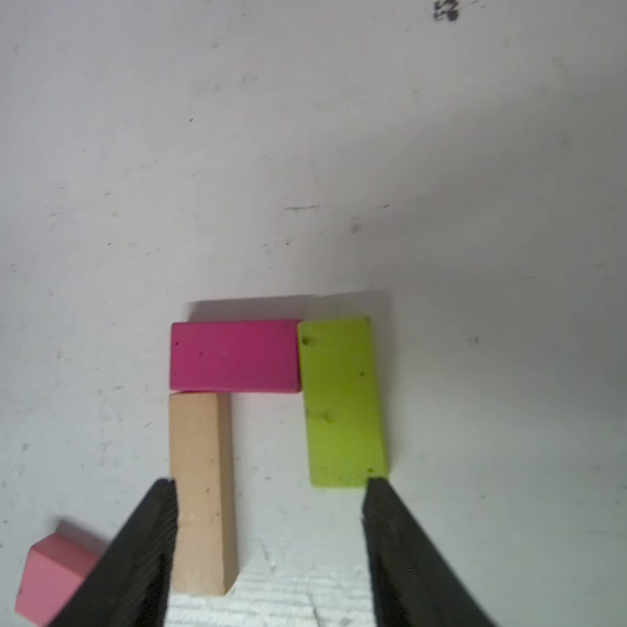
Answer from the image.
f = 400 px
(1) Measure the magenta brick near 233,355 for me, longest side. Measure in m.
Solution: 0.060 m
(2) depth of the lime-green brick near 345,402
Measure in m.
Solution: 0.157 m
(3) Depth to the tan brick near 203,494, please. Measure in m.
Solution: 0.169 m
